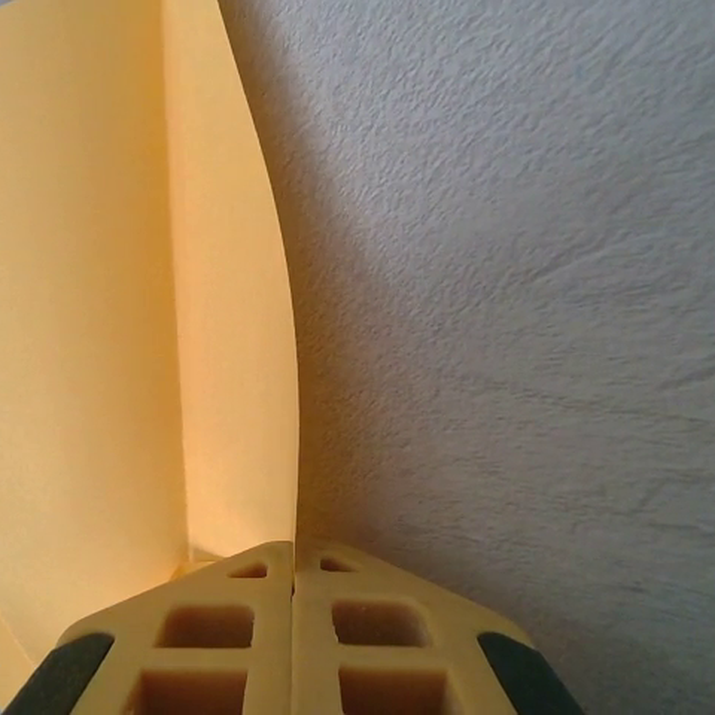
Move the end effector until it points at the paper plane located at (43, 328) — how far in each direction, sideways and vertical? Reply in plain English. Move 5.0cm left and 2.5cm up.
Determine the axial distance between the fingertips and the paper plane located at (43, 328). Reply in plain English. 3.6cm more.
